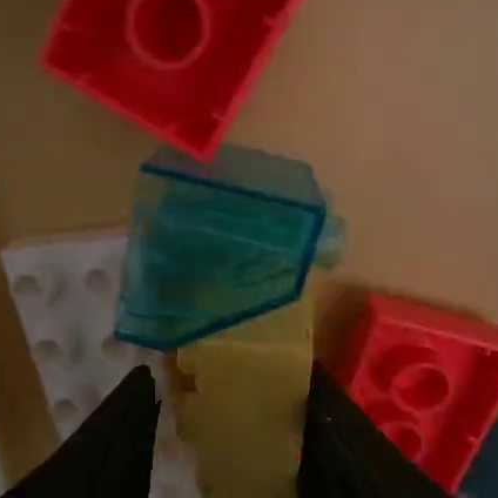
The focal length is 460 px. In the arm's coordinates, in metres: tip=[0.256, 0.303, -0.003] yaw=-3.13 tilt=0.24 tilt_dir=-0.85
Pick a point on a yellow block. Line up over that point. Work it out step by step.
Yellow block: at (246, 421)
Going straight down, the gripper lands at: (226, 386)
Error right in the picture ≈ 0.006 m
Error up in the picture ≈ 0.002 m
Picture right, in the arm's axes = (cos(yaw), sin(yaw)) = (cos(-3.13), sin(-3.13)) = (-1.000, -0.012)
Picture up, in the arm's axes = (-sin(yaw), cos(yaw)) = (0.012, -1.000)
Move = error right · picture right + error up · picture up = 0.006 · (-1.000, -0.012) + 0.002 · (0.012, -1.000) = (-0.006, -0.002) m
Target = tip + move = (0.256, 0.303) + (-0.006, -0.002) = (0.250, 0.301) m
Length of the move = √((-0.006)² + (-0.002)²) = 0.006 m
Already lined up (within 0.02 m)? 0.006 < 0.02, so yes
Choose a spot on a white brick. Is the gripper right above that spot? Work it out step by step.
White brick: at (62, 310)
Going straight down, the gripper lands at: (226, 386)
Error right in the picture ≈ -0.042 m
Error up in the picture ≈ 0.007 m
Picture right, in the arm's axes = (cos(yaw), sin(yaw)) = (cos(-3.13), sin(-3.13)) = (-1.000, -0.012)
Picture up, in the arm's axes = (-sin(yaw), cos(yaw)) = (0.012, -1.000)
Move = error right · picture right + error up · picture up = -0.042 · (-1.000, -0.012) + 0.007 · (0.012, -1.000) = (0.042, -0.006) m
Target = tip + move = (0.256, 0.303) + (0.042, -0.006) = (0.298, 0.297) m
Length of the move = √(0.042² + (-0.006)²) = 0.042 m
Lined up (within 0.02 m)? 0.042 ≥ 0.02, so no
